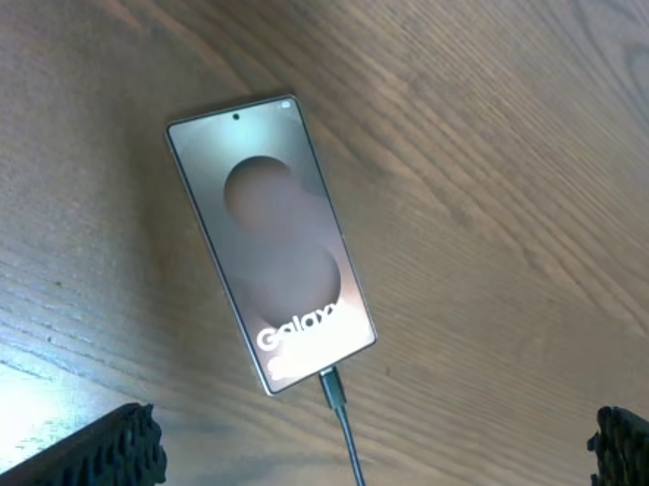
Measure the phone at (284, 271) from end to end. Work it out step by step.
True span ≈ 16.0 cm
Opposite edges: (229, 109), (318, 371)
Apparent span = √((318 - 229)² + (371 - 109)²) = 277 px
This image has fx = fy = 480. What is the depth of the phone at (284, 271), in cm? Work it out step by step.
Depth = focal length · true span / apparent span = 480 · 16.0 / 277 = 27.7 cm
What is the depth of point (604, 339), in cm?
45.0
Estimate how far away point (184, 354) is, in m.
0.26
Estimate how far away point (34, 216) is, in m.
0.23
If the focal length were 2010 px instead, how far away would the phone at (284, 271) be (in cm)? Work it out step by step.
Depth = focal length · true span / apparent span = 2010 · 16.0 / 277 = 116.1 cm
